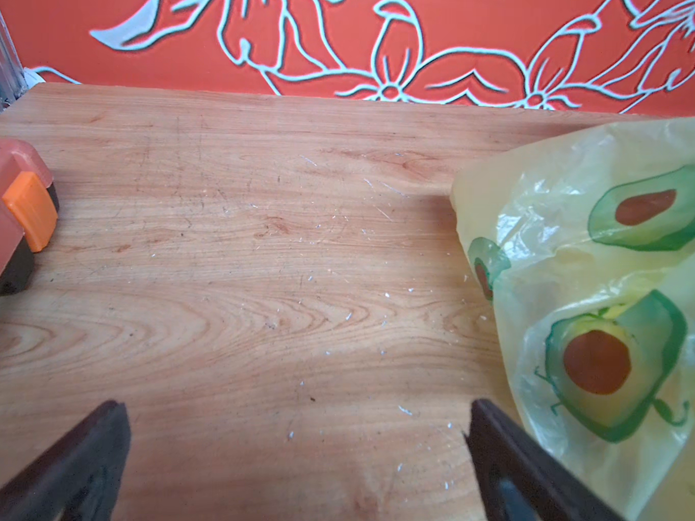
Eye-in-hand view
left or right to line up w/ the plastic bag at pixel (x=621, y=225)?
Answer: Going by the photo, right.
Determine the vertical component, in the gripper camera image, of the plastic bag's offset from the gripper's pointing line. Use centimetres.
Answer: A correction of 1.4 centimeters up.
